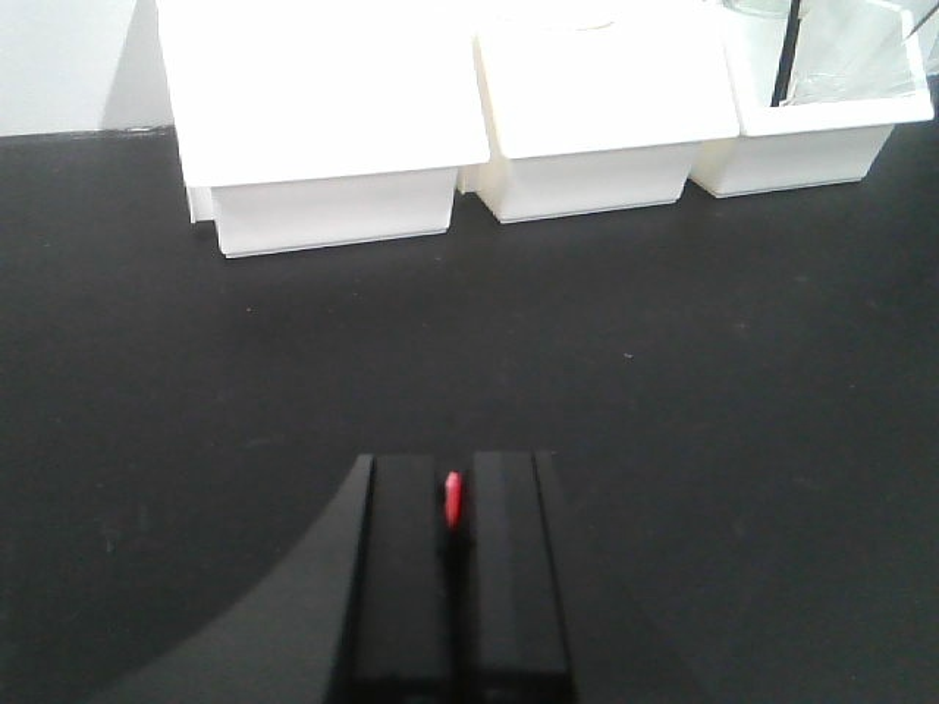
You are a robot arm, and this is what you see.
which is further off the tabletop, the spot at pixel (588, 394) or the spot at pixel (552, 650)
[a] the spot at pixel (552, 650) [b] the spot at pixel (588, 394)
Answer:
a
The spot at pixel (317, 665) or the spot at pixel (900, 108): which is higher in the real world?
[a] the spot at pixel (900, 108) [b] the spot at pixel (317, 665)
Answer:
b
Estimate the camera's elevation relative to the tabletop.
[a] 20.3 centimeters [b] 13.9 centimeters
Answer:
a
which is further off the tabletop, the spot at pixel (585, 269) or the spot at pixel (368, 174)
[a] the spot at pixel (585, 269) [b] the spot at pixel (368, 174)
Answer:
b
